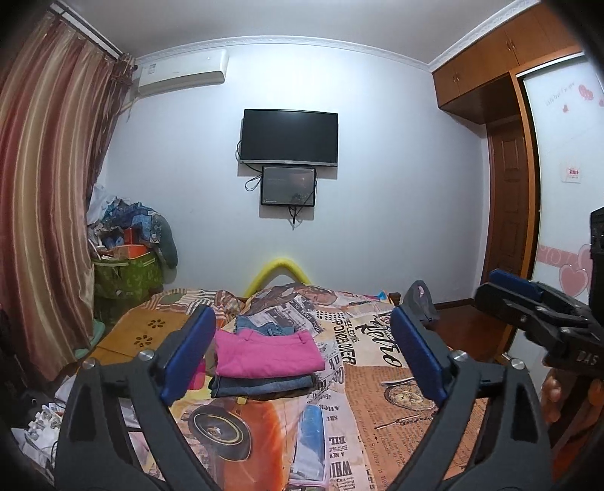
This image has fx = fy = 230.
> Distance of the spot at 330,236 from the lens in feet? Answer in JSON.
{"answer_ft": 6.0}
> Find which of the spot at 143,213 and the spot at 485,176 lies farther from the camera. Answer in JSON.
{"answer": "spot at 485,176"}
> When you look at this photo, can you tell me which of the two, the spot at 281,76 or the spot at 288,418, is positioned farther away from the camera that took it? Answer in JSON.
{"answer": "spot at 281,76"}
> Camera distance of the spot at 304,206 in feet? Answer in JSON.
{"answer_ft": 5.5}
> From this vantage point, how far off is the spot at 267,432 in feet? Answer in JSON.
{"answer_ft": 1.1}
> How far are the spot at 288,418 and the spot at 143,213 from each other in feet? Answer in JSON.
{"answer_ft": 5.4}
